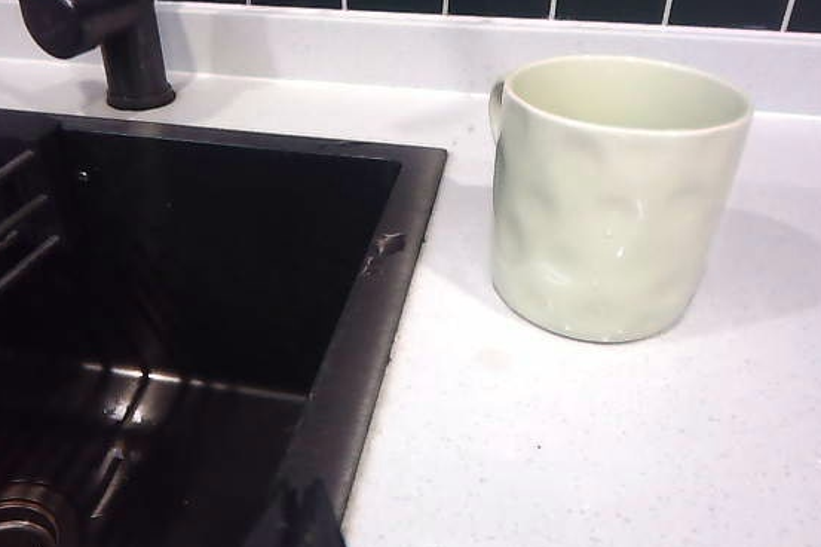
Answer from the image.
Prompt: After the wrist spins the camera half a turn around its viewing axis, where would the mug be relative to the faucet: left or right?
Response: left

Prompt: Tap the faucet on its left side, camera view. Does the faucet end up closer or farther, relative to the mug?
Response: closer

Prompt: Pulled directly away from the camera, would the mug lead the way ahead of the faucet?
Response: no

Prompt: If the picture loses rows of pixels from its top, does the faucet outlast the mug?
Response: no

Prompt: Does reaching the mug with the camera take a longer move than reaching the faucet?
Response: no

